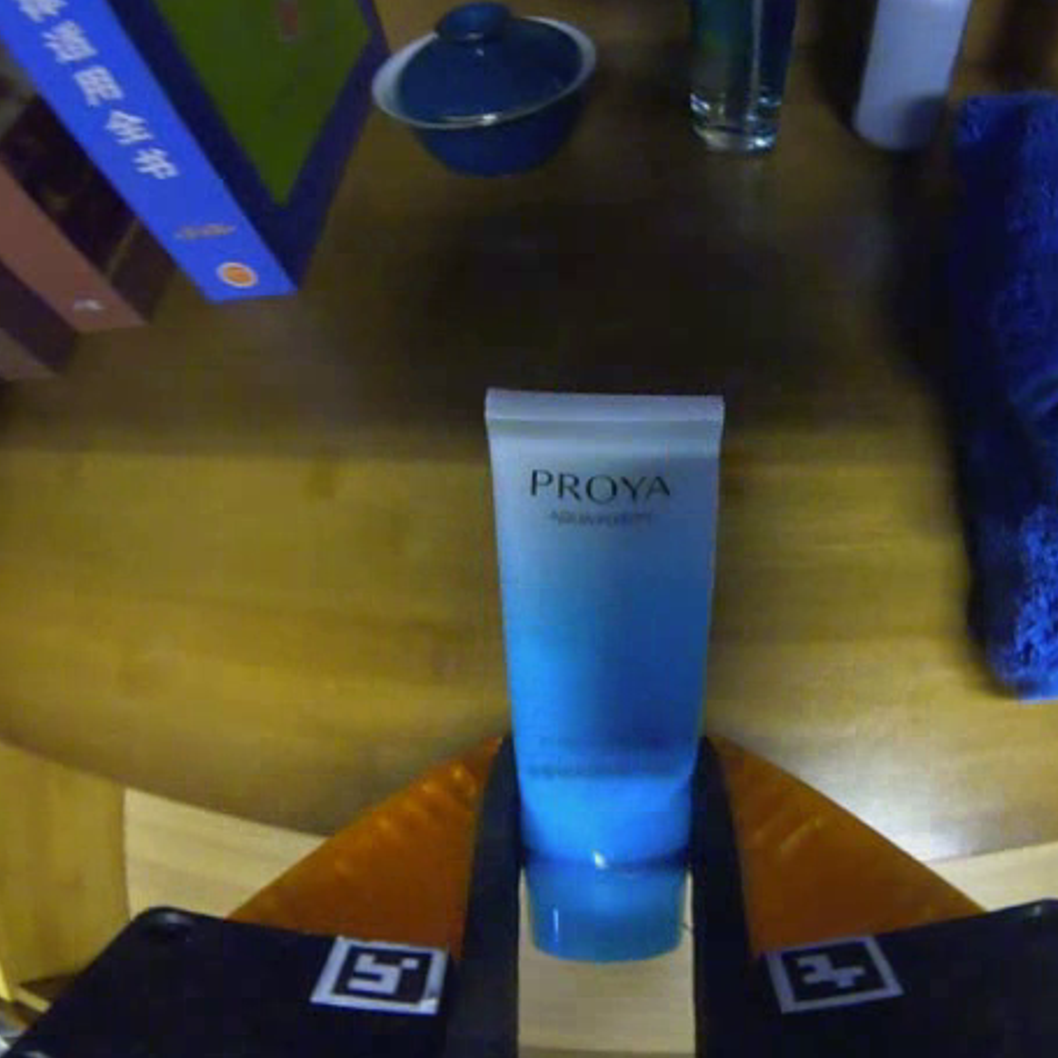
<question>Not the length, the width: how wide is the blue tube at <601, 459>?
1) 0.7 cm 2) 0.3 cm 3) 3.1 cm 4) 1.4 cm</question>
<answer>3</answer>
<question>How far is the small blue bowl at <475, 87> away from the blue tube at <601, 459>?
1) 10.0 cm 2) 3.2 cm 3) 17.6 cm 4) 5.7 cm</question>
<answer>3</answer>
